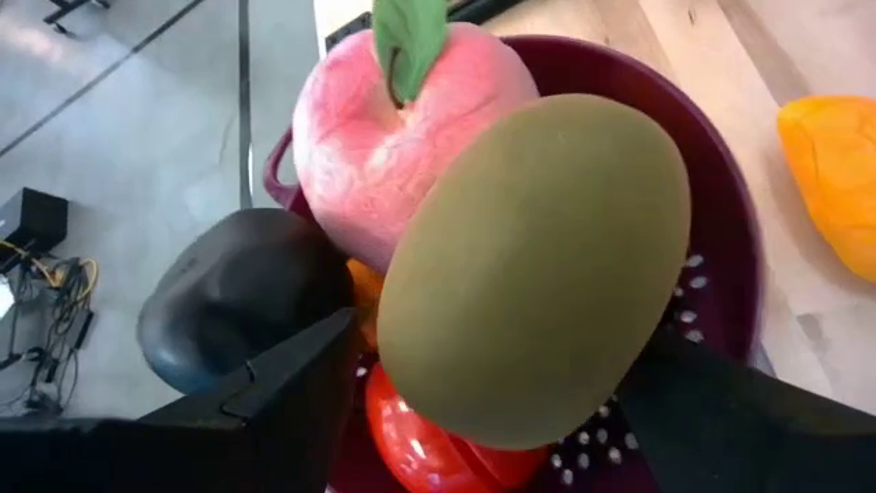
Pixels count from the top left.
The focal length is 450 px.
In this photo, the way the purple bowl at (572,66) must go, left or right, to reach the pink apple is left.
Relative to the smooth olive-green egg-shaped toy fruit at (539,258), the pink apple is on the left in the image.
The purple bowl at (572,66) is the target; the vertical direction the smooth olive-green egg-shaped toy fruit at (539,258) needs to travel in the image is up.
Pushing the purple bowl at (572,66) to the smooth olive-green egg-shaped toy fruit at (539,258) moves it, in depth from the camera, closer
